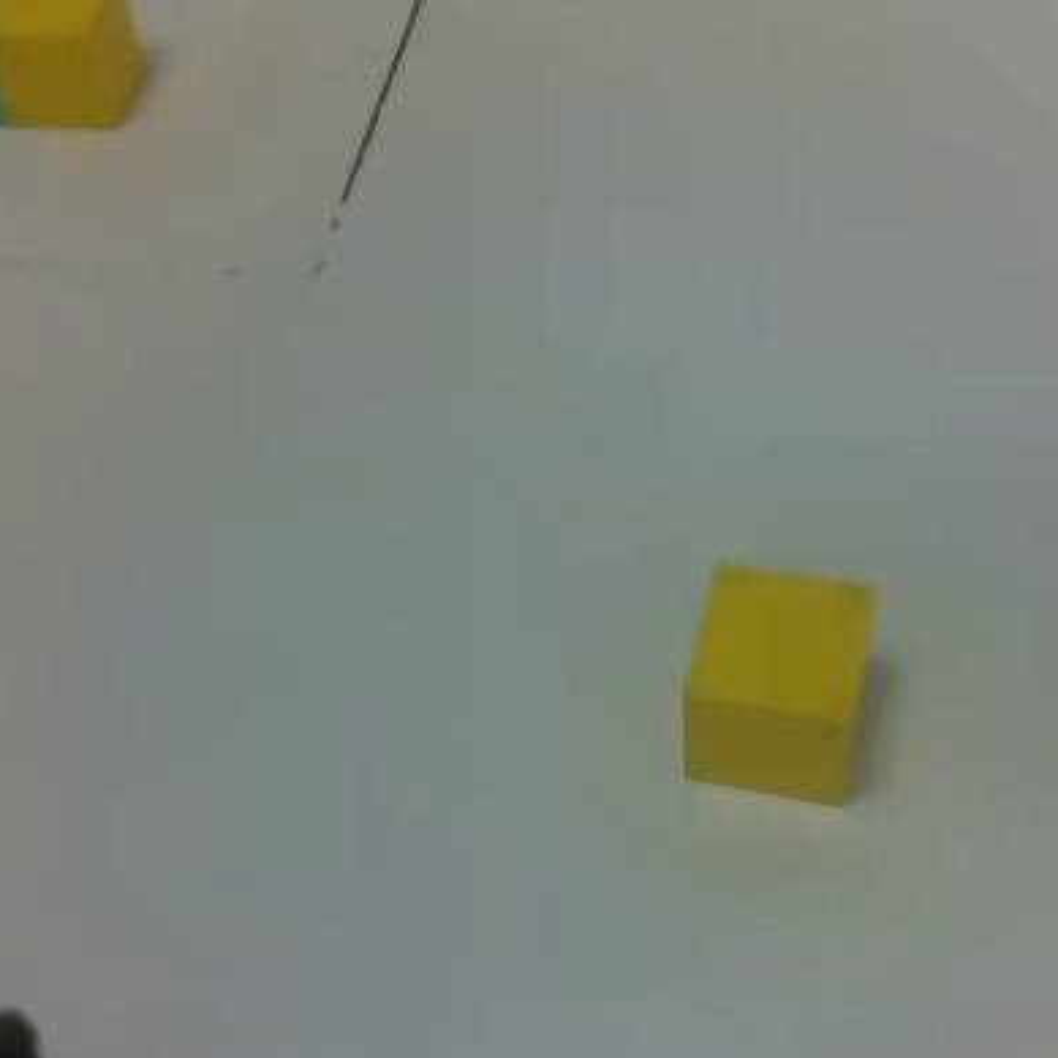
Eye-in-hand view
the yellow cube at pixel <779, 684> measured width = 1.6 in
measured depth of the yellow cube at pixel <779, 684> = 15.3 in
